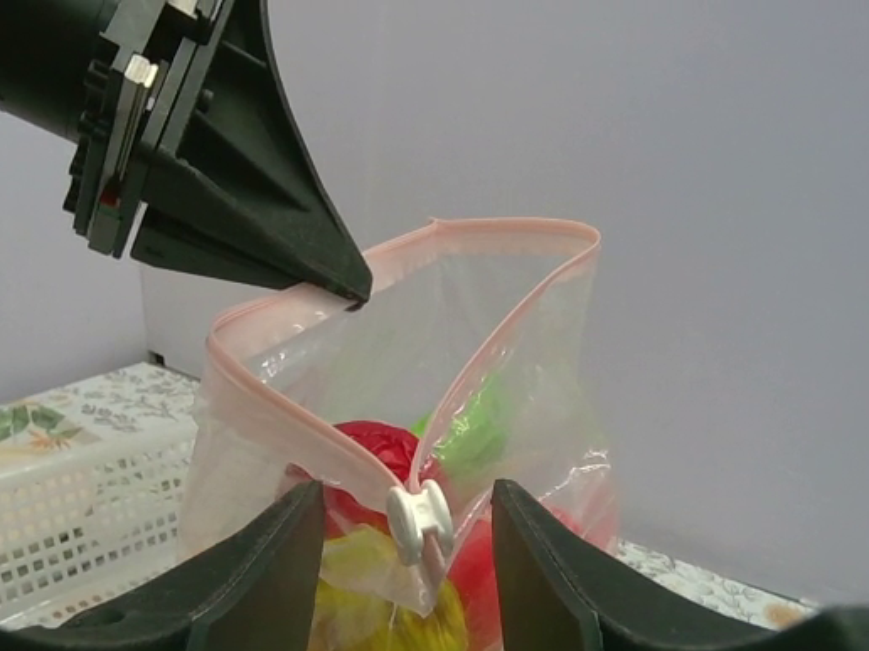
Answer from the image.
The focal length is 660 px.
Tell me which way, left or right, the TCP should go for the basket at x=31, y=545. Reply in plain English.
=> Left, I think.
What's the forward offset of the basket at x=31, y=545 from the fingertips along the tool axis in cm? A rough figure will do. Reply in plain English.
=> About 15 cm.
